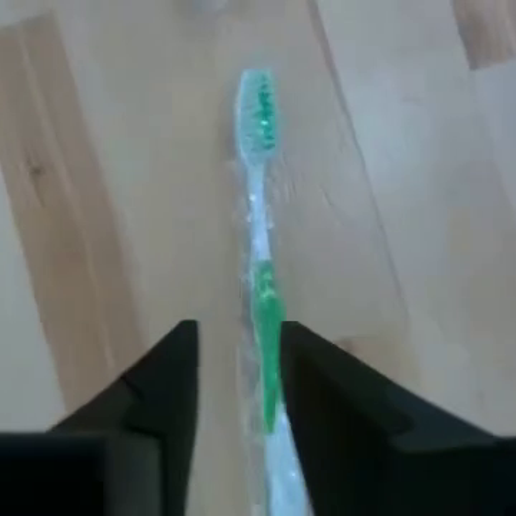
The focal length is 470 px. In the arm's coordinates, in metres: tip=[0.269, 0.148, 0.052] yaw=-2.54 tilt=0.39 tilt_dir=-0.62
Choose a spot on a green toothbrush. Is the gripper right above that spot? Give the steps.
Green toothbrush: pixel (257, 109)
Where the gripper would land: (248, 312)
Offset right in the image: about 0.003 m
Offset up in the image: about 0.073 m
Image right, in the arm's axes = (cos(yaw), sin(yaw)) = (cos(-2.54), sin(-2.54)) = (-0.824, -0.566)
Image up, in the arm's axes = (-sin(yaw), cos(yaw)) = (0.566, -0.824)
Move = offset right * image right + offset up * image up = 0.003 * (-0.824, -0.566) + 0.073 * (0.566, -0.824) = (0.039, -0.062) m
Target = tip + move = (0.269, 0.148) + (0.039, -0.062) = (0.308, 0.086) m
Length of the move = sqrt(0.039^2 + (-0.062)^2) = 0.073 m
Lined up (within 0.02 m)? 0.073 >= 0.02, so no
